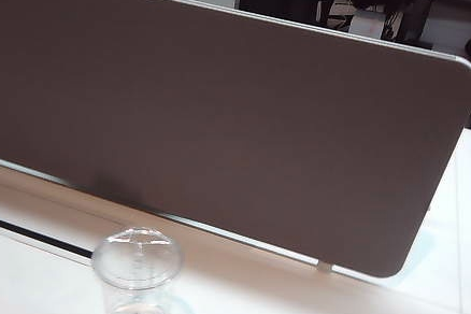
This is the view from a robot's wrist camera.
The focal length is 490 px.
Q1. Quick check: is the cup lid at column 137, row 258 more than 20 cm wide? Return JSON.
A1. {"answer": false}

Q2. Does the cup lid at column 137, row 258 have to shift right or left so it's in the horizontal middle of the photo? Return JSON.
A2. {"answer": "right"}

